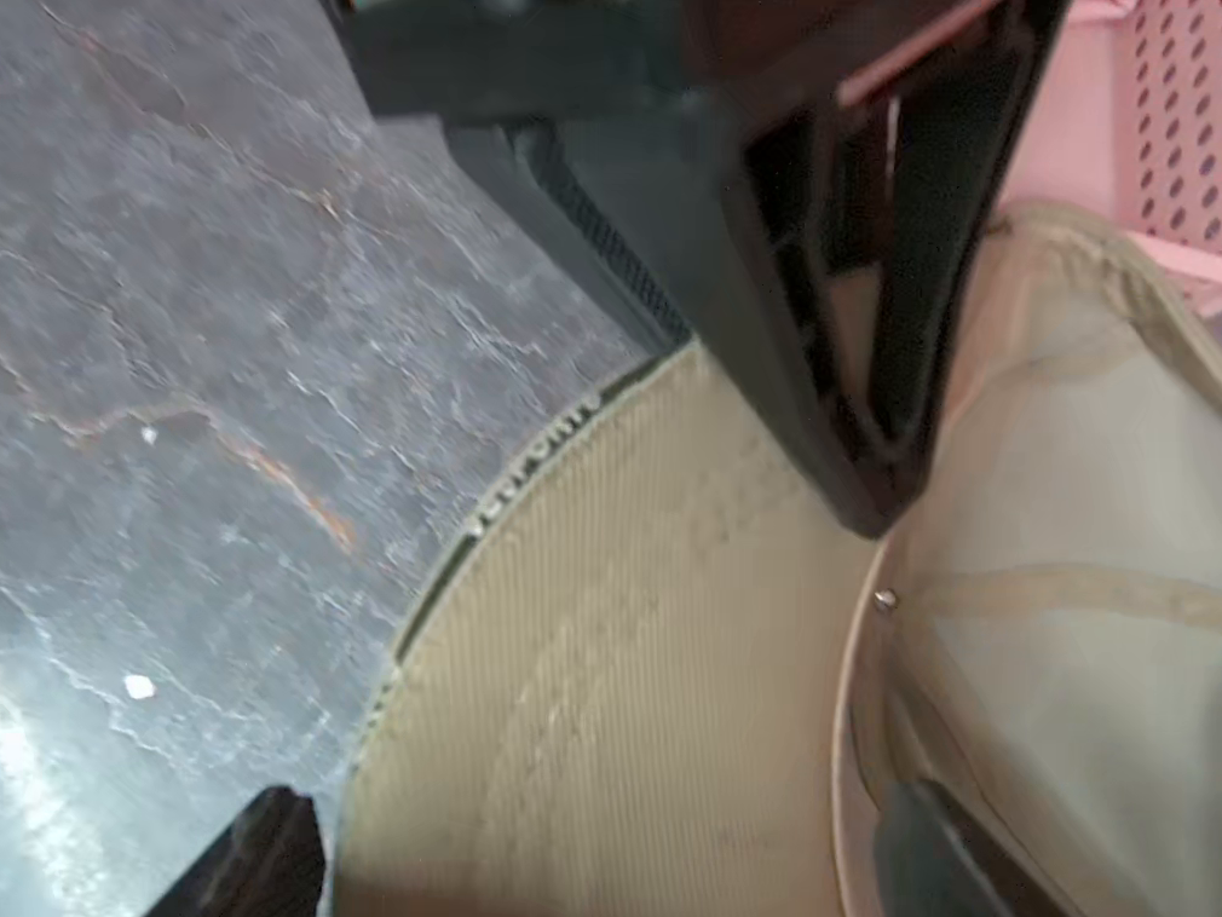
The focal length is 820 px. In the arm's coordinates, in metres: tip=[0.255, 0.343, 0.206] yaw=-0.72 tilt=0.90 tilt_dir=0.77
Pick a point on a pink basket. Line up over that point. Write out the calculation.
Pink basket: at (1156, 134)
Going straight down, the gripper lands at: (529, 792)
Gap right in the image ~ 0.269 m
Gap up in the image ~ 0.250 m
Image right, in the arm's axes = (cos(yaw), sin(yaw)) = (cos(-0.72), sin(-0.72)) = (0.752, -0.659)
Image up, in the arm's axes = (-sin(yaw), cos(yaw)) = (0.659, 0.752)
Move = gap right * image right + gap up * image up = 0.269 * (0.752, -0.659) + 0.250 * (0.659, 0.752) = (0.367, 0.011) m
New position = tip + move = (0.255, 0.343) + (0.367, 0.011) = (0.622, 0.354) m
Distance to move = sqrt(0.367**2 + 0.011**2) = 0.367 m
Lined up before the move (within 0.02 m)? 0.367 >= 0.02, so no
